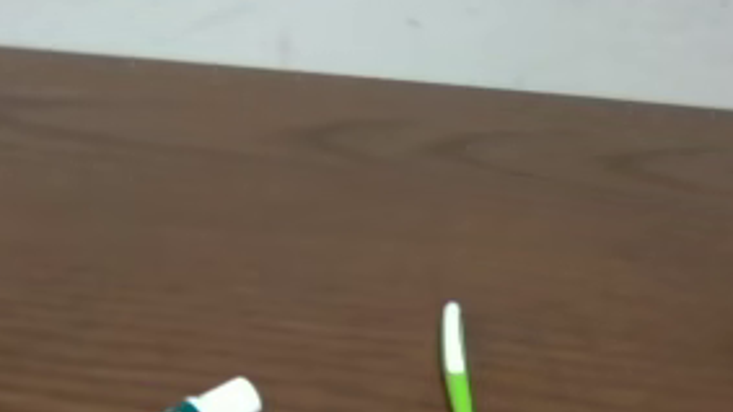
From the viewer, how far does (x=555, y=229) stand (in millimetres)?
462

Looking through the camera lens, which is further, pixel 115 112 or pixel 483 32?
pixel 483 32

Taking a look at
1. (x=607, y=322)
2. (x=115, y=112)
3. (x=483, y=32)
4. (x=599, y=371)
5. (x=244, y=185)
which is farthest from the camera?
(x=483, y=32)

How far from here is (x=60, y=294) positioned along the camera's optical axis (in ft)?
1.30

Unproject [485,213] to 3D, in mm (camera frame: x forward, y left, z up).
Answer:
(471, -69, -4)

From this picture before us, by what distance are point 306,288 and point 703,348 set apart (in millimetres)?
190

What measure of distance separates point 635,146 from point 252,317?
298 mm

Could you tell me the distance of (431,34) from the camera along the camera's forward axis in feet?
1.97

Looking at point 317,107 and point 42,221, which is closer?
point 42,221

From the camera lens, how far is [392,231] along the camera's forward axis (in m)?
0.45

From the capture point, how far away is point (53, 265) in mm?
415

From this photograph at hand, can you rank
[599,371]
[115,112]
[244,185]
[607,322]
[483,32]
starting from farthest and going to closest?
[483,32] > [115,112] > [244,185] > [607,322] > [599,371]

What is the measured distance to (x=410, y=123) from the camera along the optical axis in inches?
22.11

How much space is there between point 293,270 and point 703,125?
0.34 m

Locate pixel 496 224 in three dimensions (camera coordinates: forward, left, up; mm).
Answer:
(464, -73, -10)

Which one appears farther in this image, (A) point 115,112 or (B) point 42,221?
(A) point 115,112

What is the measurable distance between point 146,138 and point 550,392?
0.29 metres

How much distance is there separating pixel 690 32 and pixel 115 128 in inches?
15.58

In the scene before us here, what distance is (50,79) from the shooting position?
0.58m

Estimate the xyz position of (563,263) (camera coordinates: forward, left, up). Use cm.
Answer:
(43.5, -10.5, -3.0)

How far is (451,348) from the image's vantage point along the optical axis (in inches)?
14.32

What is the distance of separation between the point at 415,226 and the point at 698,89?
0.29 meters

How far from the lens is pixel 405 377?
1.175ft
